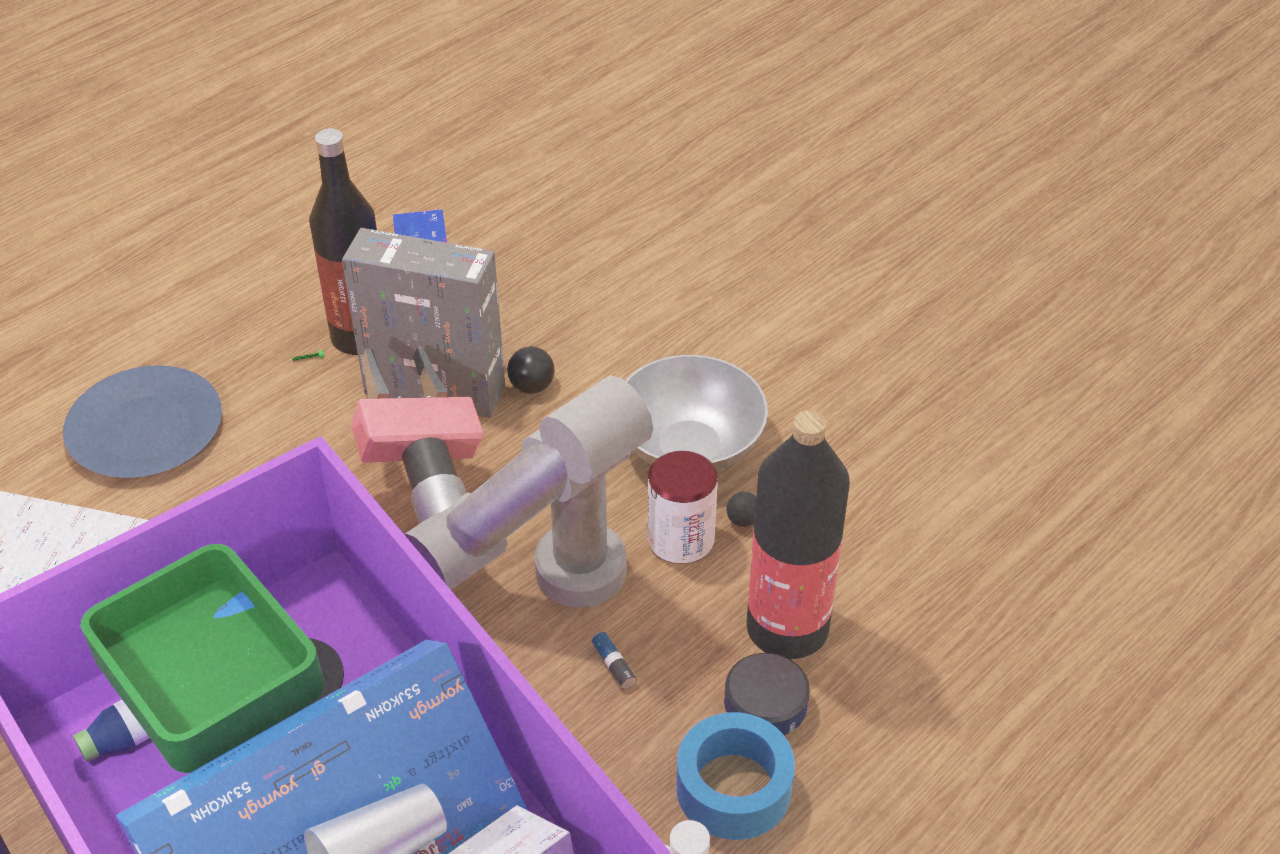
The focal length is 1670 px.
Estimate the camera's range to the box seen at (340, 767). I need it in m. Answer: Approx. 1.48 metres.
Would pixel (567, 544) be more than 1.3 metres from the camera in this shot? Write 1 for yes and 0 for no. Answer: 1
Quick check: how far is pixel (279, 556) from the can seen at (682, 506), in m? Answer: Approx. 0.43 metres.
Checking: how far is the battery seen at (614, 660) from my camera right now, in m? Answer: Approx. 1.72 metres.
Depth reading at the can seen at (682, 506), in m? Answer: Approx. 1.75 metres.
